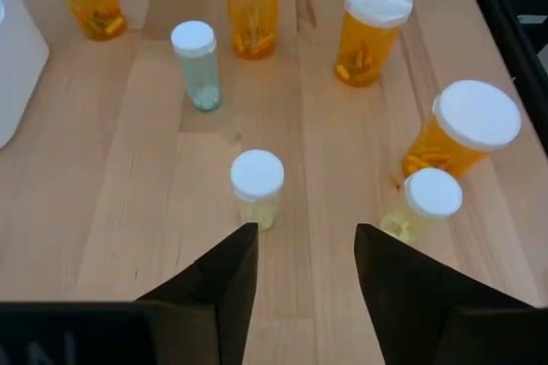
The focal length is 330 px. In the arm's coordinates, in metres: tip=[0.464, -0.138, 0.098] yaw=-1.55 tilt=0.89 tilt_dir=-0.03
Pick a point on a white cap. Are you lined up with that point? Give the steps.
White cap: at (475, 111)
Spot straight below the gripper: (284, 303)
Error right in the picture ≈ 0.102 m
Error up in the picture ≈ 0.090 m
Picture right, in the arm's axes = (cos(yaw), sin(yaw)) = (cos(-1.55), sin(-1.55)) = (0.021, -1.000)
Picture up, in the arm's axes = (-sin(yaw), cos(yaw)) = (1.000, 0.021)
Move = error right * picture right + error up * picture up = 0.102 * (0.021, -1.000) + 0.090 * (1.000, 0.021) = (0.092, -0.100) m
New position = tip + move = (0.464, -0.138) + (0.092, -0.100) = (0.556, -0.238) m
Length of the move = sqrt(0.092^2 + (-0.100)^2) = 0.136 m
Lined up (within 0.02 m)? 0.136 >= 0.02, so no
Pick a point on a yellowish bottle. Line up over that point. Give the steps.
Yellowish bottle: at (432, 194)
Spot straight below the gripper: (284, 303)
Error right in the picture ≈ 0.070 m
Error up in the picture ≈ 0.041 m
Picture right, in the arm's axes = (cos(yaw), sin(yaw)) = (cos(-1.55), sin(-1.55)) = (0.021, -1.000)
Picture up, in the arm's axes = (-sin(yaw), cos(yaw)) = (1.000, 0.021)
Move = error right * picture right + error up * picture up = 0.070 * (0.021, -1.000) + 0.041 * (1.000, 0.021) = (0.042, -0.069) m
New position = tip + move = (0.464, -0.138) + (0.042, -0.069) = (0.506, -0.207) m
Length of the move = sqrt(0.042^2 + (-0.069)^2) = 0.081 m
Lined up to begin with (within 0.02 m)? 0.081 >= 0.02, so no
